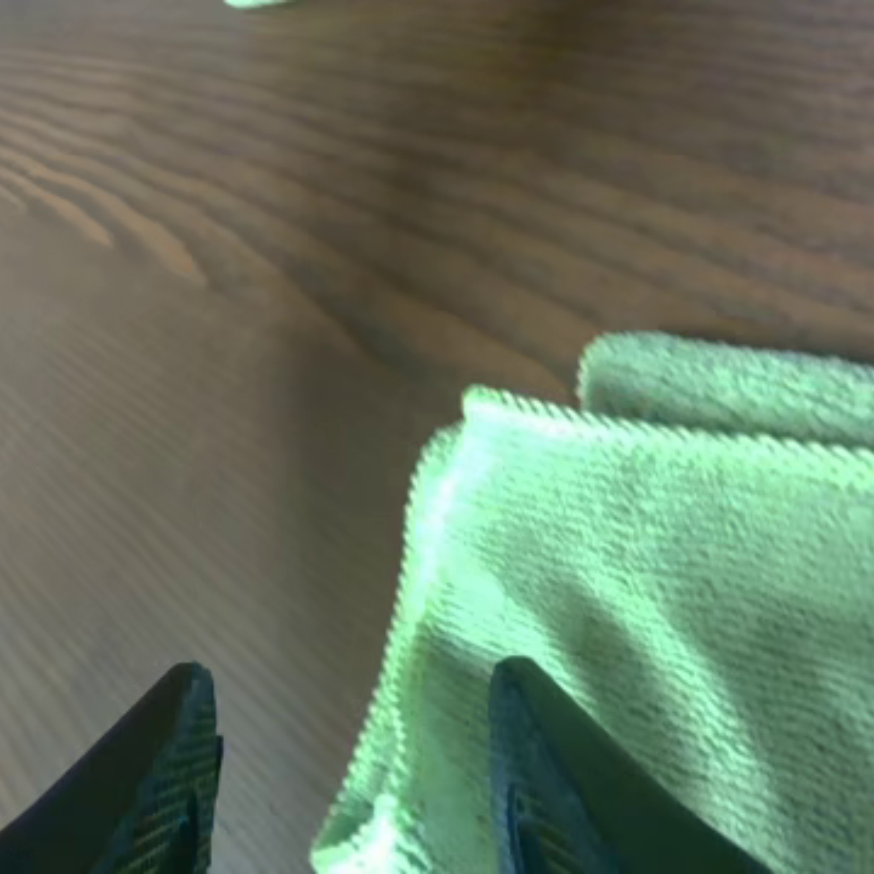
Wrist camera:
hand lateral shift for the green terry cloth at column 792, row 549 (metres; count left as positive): -0.082
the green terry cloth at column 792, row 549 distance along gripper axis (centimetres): 4.9
